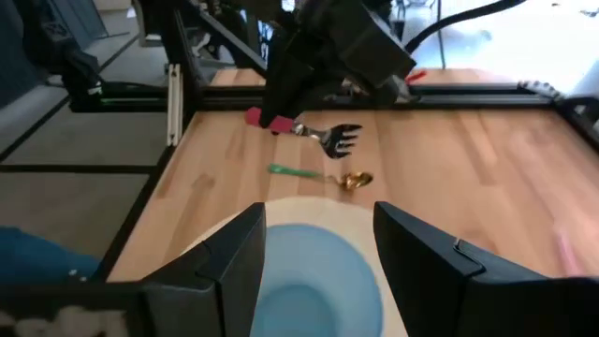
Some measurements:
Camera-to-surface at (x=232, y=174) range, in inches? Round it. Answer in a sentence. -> The camera's distance to the surface at (x=232, y=174) comes out to 20in.
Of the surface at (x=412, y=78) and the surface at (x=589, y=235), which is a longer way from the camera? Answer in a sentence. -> Measured from the camera, the farther of the surface at (x=412, y=78) and the surface at (x=589, y=235) is the surface at (x=412, y=78).
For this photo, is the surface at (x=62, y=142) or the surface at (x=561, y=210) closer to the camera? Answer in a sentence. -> For the surface at (x=62, y=142) versus the surface at (x=561, y=210), closer to the camera is the surface at (x=561, y=210).
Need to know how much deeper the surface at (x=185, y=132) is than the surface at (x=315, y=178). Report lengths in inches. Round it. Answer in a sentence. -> The front-to-back separation from the surface at (x=315, y=178) back to the surface at (x=185, y=132) is 4in.
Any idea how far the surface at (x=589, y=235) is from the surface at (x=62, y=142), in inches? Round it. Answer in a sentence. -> The distance from the surface at (x=589, y=235) to the surface at (x=62, y=142) is 97in.
